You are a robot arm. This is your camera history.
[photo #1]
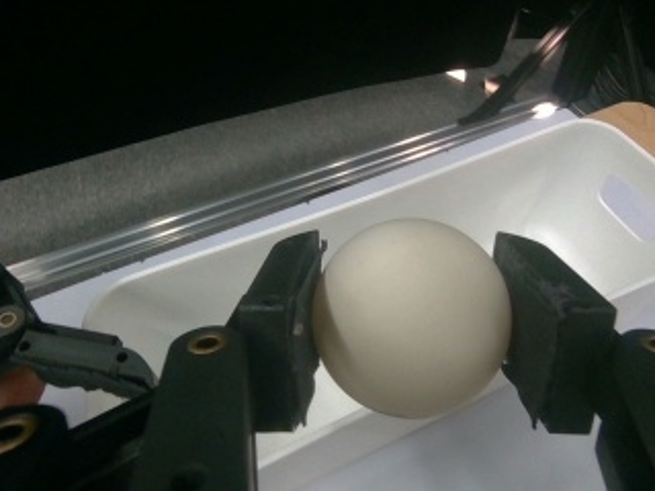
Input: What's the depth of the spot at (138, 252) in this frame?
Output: 114.6 cm.
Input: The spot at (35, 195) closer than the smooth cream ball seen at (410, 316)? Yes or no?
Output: No.
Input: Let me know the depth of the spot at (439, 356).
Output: 7.4 cm.
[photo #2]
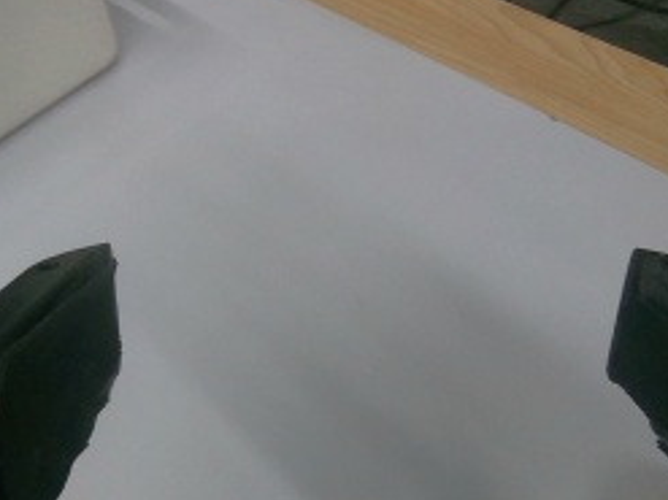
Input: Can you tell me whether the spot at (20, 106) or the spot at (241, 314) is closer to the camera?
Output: The spot at (241, 314).
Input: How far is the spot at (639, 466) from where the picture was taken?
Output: 21.4 cm.
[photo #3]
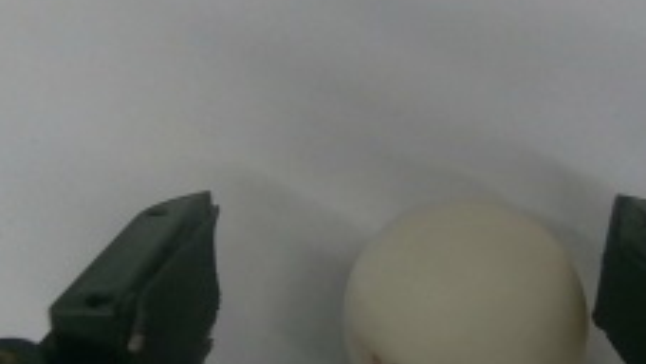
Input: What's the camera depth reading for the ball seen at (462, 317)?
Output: 8.7 cm.
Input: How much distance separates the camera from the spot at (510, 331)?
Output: 8.6 cm.
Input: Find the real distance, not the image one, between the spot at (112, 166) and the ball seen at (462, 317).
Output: 8.6 cm.
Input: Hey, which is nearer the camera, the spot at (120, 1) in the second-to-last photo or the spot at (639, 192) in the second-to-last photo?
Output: The spot at (639, 192) in the second-to-last photo.
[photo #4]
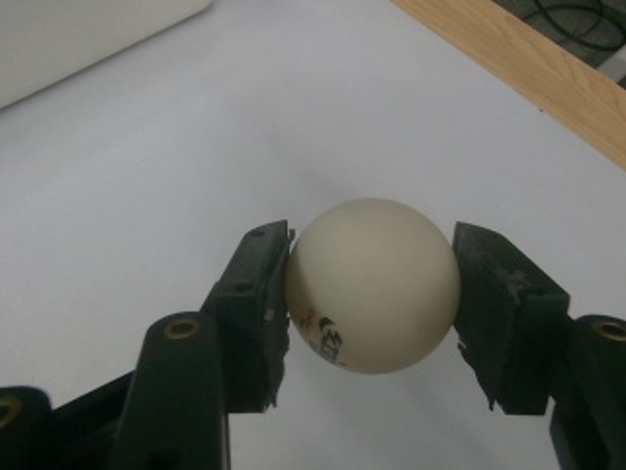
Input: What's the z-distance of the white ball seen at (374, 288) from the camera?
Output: 8.1 cm.
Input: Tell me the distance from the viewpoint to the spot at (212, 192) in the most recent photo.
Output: 24.8 cm.
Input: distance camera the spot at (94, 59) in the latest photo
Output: 27.5 cm.
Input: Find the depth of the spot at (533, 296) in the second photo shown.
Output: 25.3 cm.
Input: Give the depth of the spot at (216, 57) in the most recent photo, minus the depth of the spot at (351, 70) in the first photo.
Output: -85.2 cm.
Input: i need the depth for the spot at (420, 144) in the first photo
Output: 126.0 cm.
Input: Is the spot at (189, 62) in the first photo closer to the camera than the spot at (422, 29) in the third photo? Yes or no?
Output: No.
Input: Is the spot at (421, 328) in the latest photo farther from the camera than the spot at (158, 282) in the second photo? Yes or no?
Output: No.
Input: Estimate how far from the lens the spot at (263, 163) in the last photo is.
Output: 25.9 cm.
